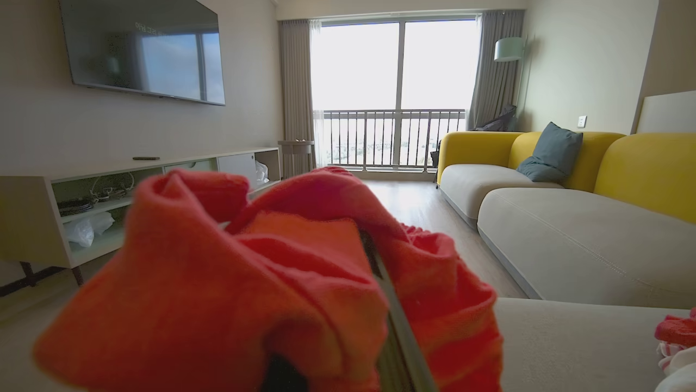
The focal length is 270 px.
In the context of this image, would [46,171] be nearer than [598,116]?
Yes

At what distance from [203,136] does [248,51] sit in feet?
3.57

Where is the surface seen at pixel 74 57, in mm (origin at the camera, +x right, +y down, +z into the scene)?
(-1219, -609, 1140)

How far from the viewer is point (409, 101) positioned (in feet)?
10.94

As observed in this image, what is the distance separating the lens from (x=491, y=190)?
1507mm

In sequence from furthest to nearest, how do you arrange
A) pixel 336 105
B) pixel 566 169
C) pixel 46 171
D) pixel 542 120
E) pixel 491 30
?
pixel 336 105 > pixel 491 30 > pixel 542 120 > pixel 566 169 > pixel 46 171

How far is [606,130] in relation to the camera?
1.59 m

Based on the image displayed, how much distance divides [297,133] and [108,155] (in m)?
2.14

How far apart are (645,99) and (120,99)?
9.119 feet

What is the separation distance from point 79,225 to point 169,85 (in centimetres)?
100.7

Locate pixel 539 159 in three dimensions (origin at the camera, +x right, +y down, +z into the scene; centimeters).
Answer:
(115.3, -20.9, 158.5)

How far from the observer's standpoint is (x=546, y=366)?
32.4 cm

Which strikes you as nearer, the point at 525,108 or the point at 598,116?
the point at 598,116

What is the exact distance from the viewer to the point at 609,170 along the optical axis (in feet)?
3.96

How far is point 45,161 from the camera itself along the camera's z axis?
110.6 centimetres

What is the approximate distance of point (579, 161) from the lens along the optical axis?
4.386ft

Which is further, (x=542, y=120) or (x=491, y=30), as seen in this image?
(x=491, y=30)

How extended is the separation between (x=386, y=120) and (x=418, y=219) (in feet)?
6.24

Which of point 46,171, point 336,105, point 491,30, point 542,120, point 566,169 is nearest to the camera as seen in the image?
point 46,171

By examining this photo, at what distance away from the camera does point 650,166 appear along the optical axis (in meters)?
1.00

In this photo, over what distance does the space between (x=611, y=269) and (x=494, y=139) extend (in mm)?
1925

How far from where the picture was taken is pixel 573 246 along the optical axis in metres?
0.74

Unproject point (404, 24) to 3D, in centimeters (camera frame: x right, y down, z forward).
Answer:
(67.7, -200.6, 313.7)
